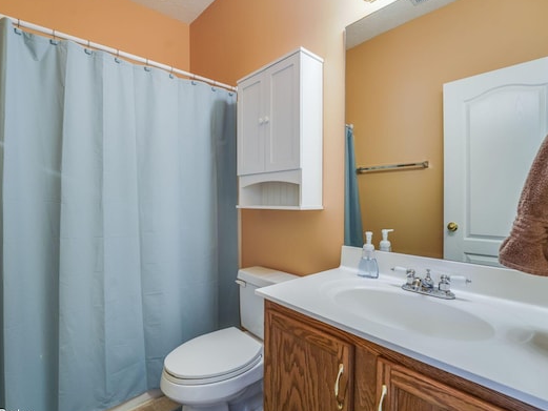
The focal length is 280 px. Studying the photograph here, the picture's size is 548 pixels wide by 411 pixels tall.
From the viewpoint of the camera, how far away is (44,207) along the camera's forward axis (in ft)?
3.89

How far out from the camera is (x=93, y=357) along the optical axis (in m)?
1.27

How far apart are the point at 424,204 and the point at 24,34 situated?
1820 mm

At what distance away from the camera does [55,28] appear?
5.44 feet

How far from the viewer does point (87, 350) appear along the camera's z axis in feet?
4.10

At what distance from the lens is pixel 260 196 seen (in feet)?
5.49

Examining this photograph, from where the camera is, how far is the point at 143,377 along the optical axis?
1.43 m

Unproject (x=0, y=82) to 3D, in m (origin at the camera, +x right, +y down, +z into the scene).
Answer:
(-1.10, -0.50, 1.05)

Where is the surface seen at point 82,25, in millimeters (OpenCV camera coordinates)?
(-1269, -1189, 1774)

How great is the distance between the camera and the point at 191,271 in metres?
1.64

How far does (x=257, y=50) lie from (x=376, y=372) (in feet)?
5.71

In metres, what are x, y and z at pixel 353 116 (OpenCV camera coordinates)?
(0.37, -0.42, 1.35)

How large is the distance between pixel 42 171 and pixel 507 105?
181 centimetres

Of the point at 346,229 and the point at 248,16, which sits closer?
the point at 346,229

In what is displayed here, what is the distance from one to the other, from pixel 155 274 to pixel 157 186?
0.48 meters

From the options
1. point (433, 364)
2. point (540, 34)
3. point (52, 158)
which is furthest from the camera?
point (52, 158)

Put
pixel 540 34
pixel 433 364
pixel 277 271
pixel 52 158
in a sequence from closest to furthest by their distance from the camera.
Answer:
pixel 433 364 < pixel 540 34 < pixel 52 158 < pixel 277 271

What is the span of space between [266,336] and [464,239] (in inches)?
31.3

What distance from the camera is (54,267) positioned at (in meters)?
1.21

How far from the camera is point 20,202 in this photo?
1.11 meters

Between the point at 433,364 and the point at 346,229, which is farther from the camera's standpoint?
the point at 346,229

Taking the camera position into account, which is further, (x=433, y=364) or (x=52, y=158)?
(x=52, y=158)

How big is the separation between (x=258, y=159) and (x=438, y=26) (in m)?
0.90
